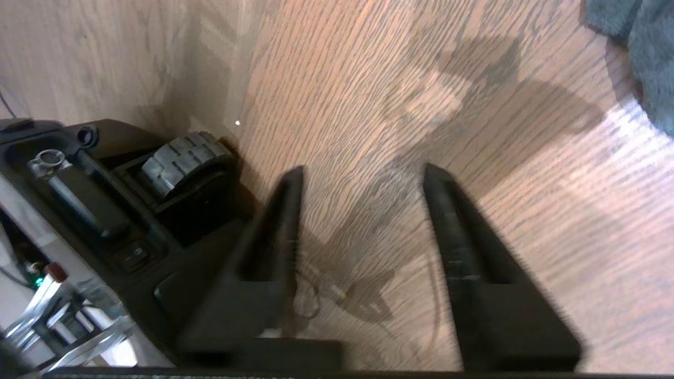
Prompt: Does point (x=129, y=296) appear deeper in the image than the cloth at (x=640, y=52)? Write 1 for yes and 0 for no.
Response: 1

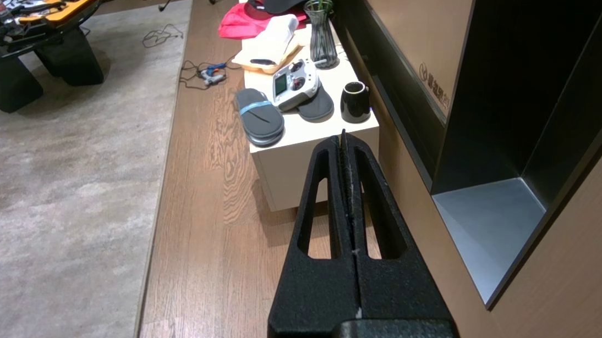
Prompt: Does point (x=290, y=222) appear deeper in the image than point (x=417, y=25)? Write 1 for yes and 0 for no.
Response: 1

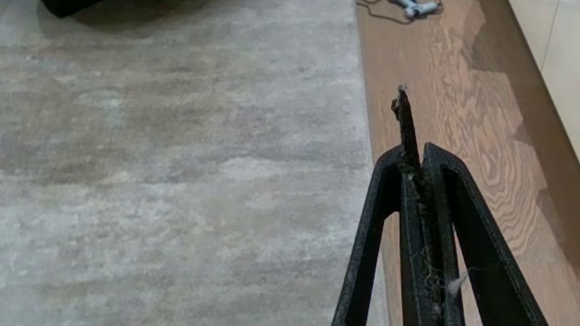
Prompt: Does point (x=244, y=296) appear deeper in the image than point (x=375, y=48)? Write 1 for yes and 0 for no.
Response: 0

